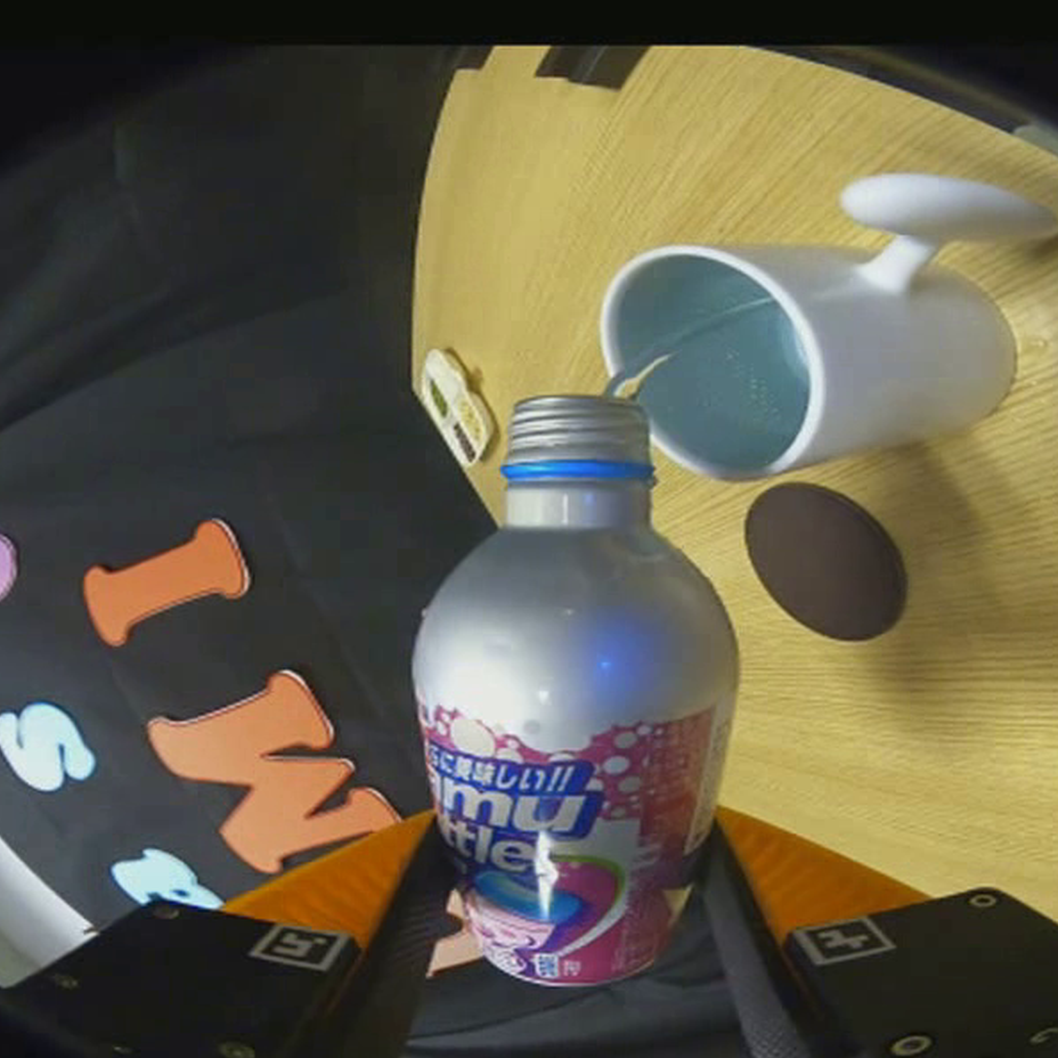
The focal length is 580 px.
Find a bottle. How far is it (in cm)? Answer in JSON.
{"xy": [576, 647], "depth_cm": 9.4}
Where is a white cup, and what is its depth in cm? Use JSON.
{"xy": [836, 348], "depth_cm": 9.2}
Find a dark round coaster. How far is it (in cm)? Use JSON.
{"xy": [820, 549], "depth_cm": 22.0}
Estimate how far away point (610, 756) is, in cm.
9.6
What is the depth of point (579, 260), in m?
0.257
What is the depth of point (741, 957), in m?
0.085
